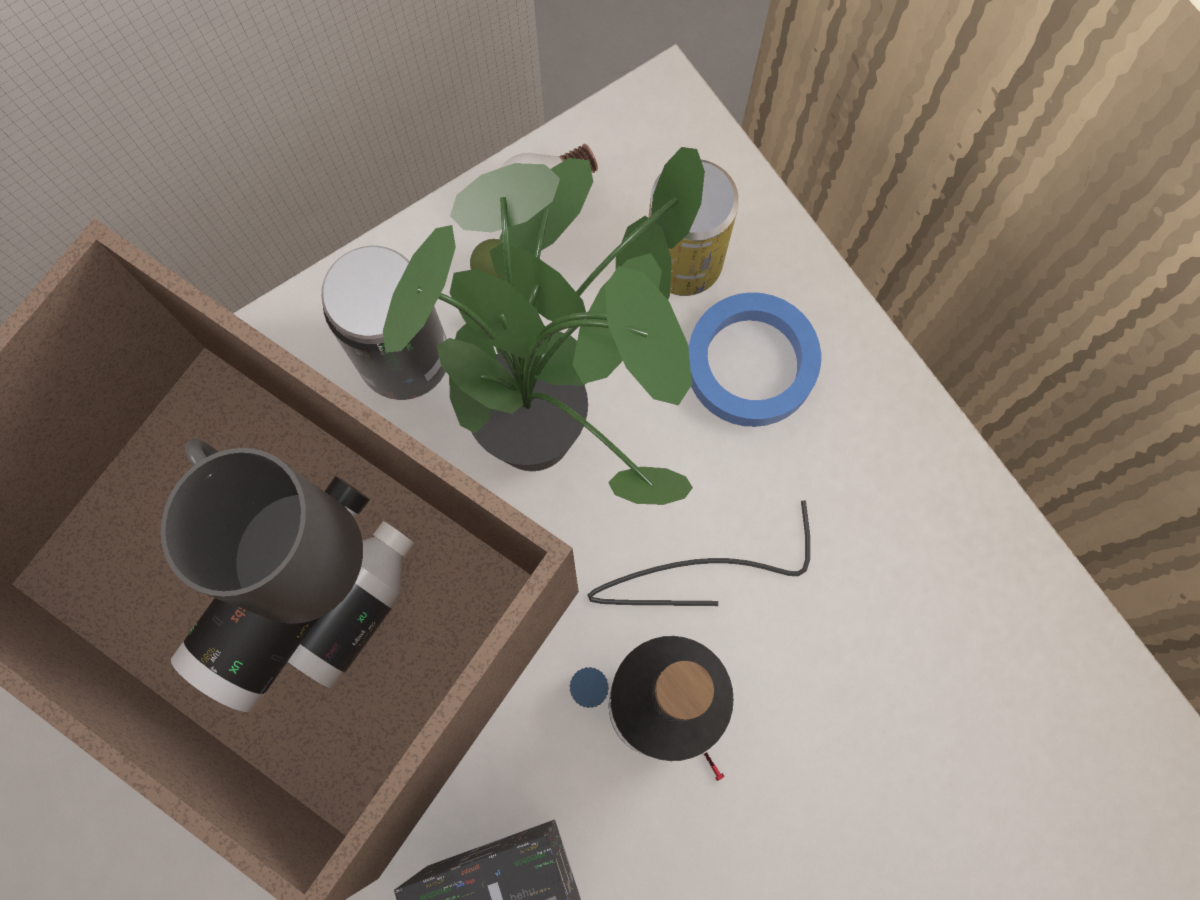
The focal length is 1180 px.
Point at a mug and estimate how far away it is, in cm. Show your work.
Pixel: (255, 532)
Edges: (169, 497), (359, 571)
Size in pixels = √((359 − 169)² + (571 − 497)²) = 204 px
True size ≈ 13.0 cm
Distance = focal length × true size / size in pixels = 1180 × 13.0 / 204 = 75.2 cm
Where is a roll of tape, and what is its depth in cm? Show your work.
Pixel: (774, 317)
Edges: (755, 292), (755, 426)
Size in pixels = 426 − 292 = 134 px
True size ≈ 11.2 cm
Distance = focal length × true size / size in pixels = 1180 × 11.2 / 134 = 98.6 cm
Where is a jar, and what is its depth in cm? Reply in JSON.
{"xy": [363, 318], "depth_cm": 82.8}
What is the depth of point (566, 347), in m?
0.823
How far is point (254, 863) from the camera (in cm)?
67.5
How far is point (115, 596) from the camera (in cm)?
92.9
